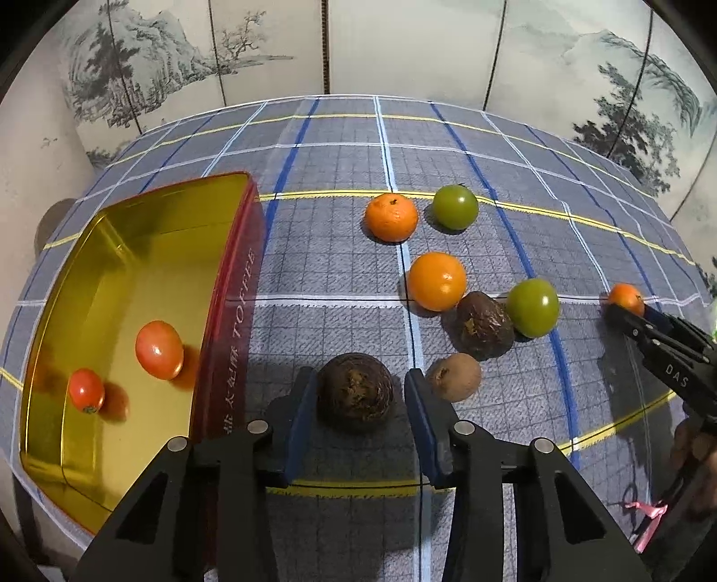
> Looking at this photo, is the surface at (361, 132) or the gold tin at (233, 314) farther from where the picture was taken?
The surface at (361, 132)
> Which sits further from the lens, the dark brown wrinkled fruit at (355, 392) or the surface at (410, 305)?
The surface at (410, 305)
> Estimate the camera's range to the small brown fruit at (454, 376). (in m)
About 0.124 meters
> How far into the scene is the surface at (350, 206), counting from the camera in m?
About 0.220 meters
